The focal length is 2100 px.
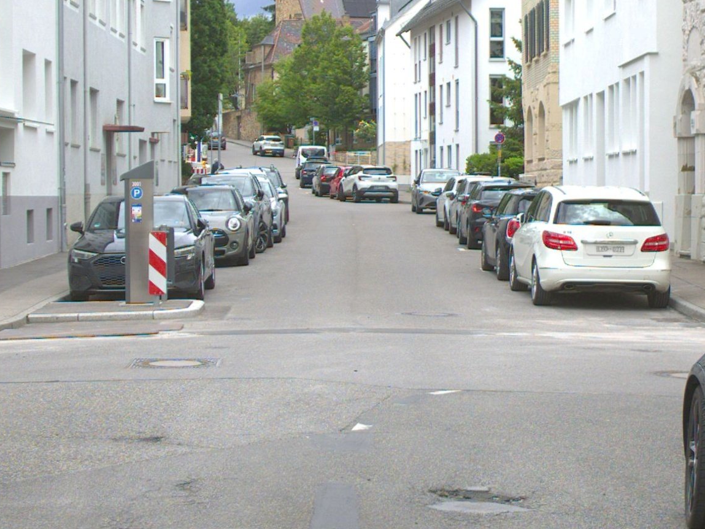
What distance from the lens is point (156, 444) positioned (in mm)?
13470

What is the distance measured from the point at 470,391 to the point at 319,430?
9.54 ft

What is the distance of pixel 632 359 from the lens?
20.0 meters

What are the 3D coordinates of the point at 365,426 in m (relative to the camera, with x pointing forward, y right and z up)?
(14.17, 0.09, -1.09)

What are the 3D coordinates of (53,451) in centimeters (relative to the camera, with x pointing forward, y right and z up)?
(1298, -185, -115)

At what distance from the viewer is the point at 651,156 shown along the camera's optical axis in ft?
142

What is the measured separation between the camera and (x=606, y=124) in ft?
172

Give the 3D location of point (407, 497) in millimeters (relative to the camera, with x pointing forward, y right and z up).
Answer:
(10788, 281, -1187)

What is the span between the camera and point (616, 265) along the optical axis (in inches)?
1055

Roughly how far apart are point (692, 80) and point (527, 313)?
15.4 meters

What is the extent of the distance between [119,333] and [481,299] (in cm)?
781

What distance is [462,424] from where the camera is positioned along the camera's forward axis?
1441cm

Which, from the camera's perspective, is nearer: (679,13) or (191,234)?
(191,234)

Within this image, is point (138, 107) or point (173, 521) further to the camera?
point (138, 107)

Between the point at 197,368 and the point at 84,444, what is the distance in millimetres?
4699

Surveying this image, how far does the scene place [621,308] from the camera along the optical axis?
27417 millimetres

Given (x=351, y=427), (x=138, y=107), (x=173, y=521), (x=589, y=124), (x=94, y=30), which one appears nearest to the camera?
(x=173, y=521)

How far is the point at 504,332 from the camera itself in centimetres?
2263

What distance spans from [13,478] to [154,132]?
43276 millimetres

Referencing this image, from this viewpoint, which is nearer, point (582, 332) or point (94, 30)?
point (582, 332)

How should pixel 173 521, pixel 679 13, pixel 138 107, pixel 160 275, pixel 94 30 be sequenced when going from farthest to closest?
pixel 138 107, pixel 94 30, pixel 679 13, pixel 160 275, pixel 173 521

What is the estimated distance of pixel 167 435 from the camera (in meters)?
13.8

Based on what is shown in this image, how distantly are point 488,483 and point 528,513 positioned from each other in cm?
98
